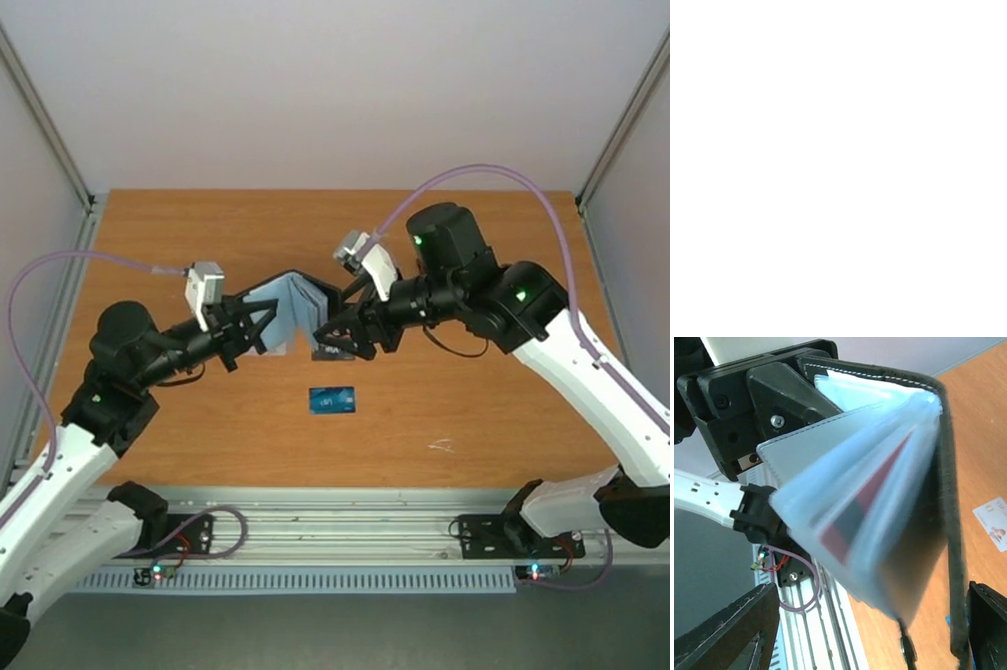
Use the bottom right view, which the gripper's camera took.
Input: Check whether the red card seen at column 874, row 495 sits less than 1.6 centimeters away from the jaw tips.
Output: Nope
